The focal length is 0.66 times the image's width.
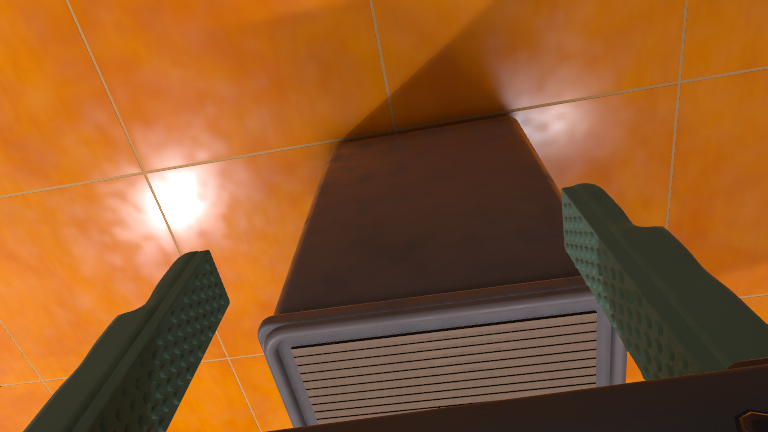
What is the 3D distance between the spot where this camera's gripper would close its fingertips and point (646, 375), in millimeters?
76

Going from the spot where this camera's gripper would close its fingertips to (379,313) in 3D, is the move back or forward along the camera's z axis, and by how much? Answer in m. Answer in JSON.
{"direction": "forward", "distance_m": 0.226}

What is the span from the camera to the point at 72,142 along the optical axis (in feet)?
2.44

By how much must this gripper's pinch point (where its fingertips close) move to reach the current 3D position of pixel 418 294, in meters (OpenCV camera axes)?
(0.026, 0.051, 0.240)

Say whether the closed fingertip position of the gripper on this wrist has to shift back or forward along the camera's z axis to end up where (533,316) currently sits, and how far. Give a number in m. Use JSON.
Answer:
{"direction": "forward", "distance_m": 0.224}

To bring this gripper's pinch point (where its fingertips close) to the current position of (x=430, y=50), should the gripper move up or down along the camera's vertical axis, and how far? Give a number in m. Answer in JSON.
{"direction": "up", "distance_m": 0.224}

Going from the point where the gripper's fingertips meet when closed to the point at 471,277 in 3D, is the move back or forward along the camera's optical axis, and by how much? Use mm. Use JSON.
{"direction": "forward", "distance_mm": 246}

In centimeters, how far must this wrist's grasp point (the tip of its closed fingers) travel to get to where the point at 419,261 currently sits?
28.1

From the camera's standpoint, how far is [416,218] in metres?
0.50

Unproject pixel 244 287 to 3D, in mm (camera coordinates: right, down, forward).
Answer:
(-235, 120, 861)

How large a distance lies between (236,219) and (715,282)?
76.1 centimetres

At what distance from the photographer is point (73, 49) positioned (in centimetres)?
67.9

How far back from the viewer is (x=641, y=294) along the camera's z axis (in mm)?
96

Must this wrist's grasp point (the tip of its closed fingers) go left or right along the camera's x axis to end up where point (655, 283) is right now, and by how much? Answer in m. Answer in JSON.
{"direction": "right", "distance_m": 0.051}

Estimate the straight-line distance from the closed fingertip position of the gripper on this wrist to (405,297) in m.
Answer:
0.25

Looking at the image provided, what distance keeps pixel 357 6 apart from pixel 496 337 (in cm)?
45.3

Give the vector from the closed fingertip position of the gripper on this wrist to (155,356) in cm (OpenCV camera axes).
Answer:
(-5.2, 2.2, -3.6)

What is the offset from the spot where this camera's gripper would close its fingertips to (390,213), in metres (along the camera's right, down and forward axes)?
(0.006, -0.012, 0.362)

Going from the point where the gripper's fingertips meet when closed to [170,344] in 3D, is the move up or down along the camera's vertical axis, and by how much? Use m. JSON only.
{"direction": "down", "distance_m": 0.022}

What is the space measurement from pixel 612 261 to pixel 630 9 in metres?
0.64
